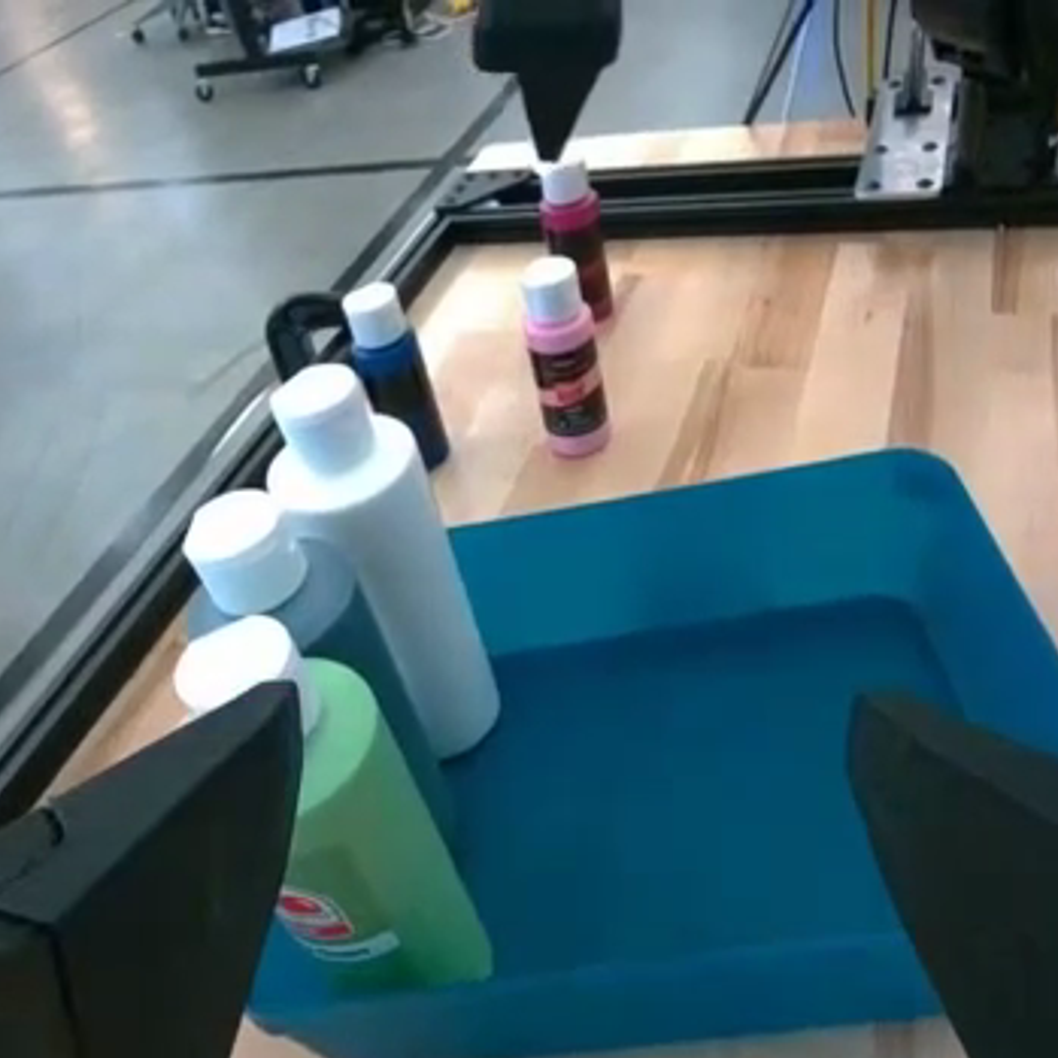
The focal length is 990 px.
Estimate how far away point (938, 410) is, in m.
0.48
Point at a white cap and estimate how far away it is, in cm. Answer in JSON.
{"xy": [241, 656], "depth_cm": 21.8}
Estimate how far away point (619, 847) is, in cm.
34.6
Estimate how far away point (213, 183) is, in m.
3.50
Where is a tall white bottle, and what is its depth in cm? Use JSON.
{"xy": [347, 471], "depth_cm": 30.2}
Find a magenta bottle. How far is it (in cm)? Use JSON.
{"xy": [562, 347], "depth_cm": 47.2}
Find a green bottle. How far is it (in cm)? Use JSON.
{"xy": [374, 904], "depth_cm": 25.1}
